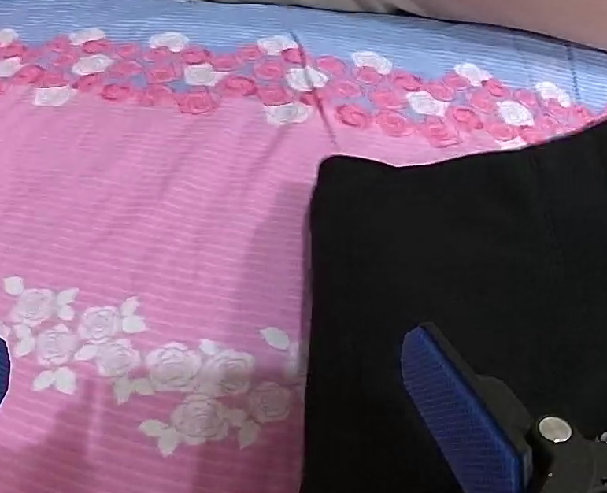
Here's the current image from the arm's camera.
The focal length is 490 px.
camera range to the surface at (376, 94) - 16.3 inches
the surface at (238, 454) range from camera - 8.3 inches
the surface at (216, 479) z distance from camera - 7.9 inches
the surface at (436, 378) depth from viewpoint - 4.3 inches
